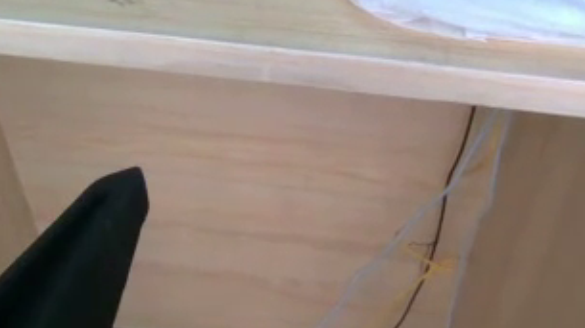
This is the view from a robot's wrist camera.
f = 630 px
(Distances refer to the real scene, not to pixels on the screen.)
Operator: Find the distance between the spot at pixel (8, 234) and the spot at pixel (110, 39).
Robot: about 83.5 centimetres
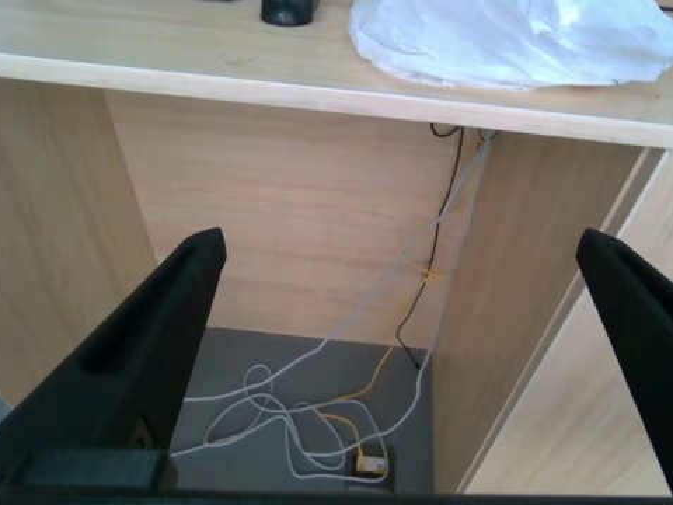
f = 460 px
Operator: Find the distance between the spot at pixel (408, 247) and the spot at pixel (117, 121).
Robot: about 63.1 centimetres
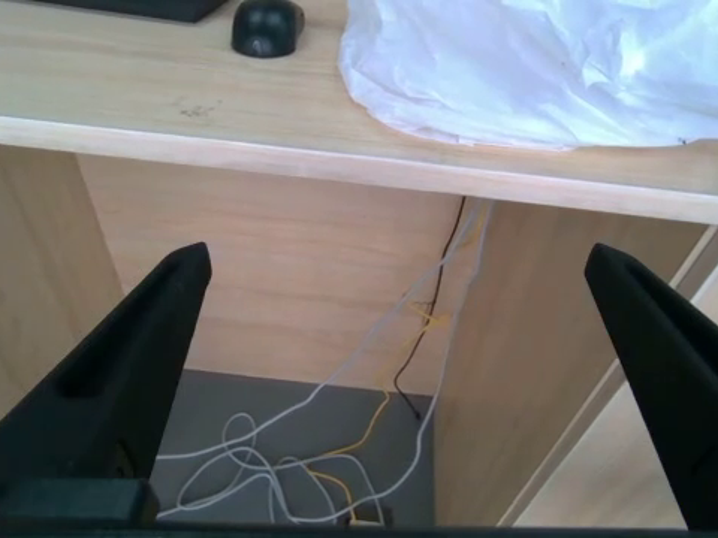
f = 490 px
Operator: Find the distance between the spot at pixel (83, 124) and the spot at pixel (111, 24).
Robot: about 18.5 centimetres
